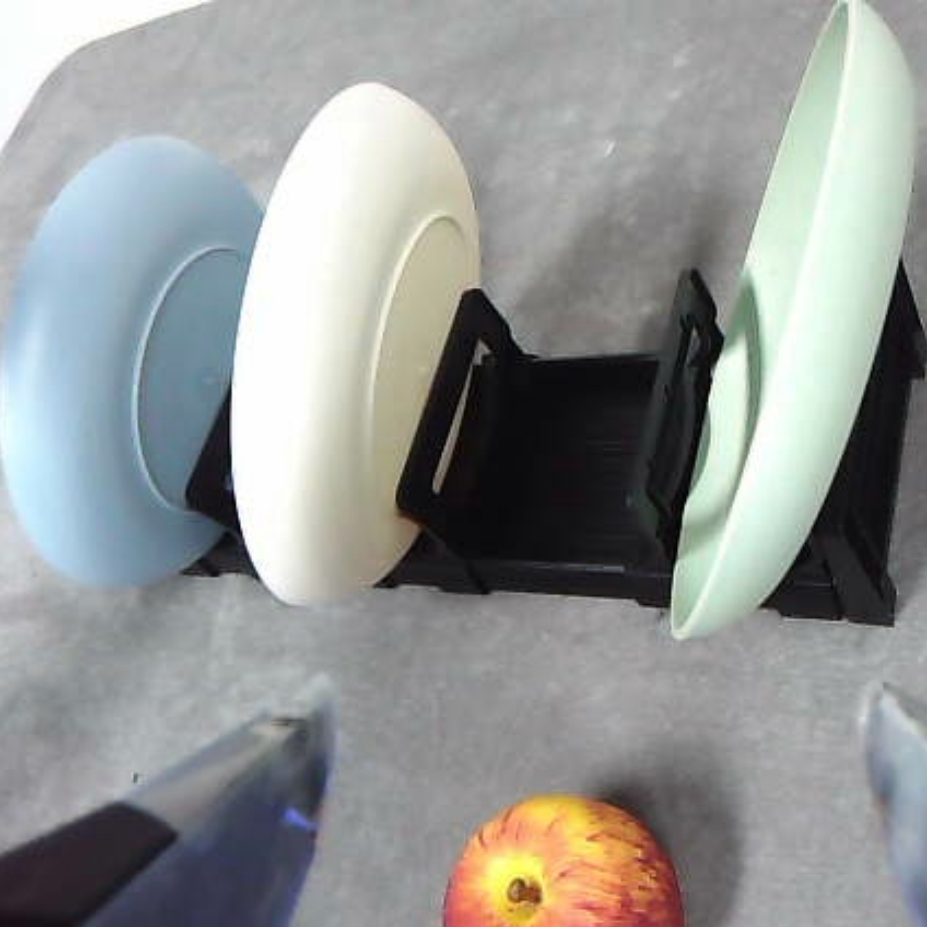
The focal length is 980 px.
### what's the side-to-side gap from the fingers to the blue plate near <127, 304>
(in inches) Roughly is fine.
left by 7 in

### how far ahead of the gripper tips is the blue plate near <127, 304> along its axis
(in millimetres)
roughly 276 mm

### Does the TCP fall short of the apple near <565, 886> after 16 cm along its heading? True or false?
false

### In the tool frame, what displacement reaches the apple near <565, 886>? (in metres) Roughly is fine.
left by 0.01 m, then down by 0.14 m, then forward by 0.12 m

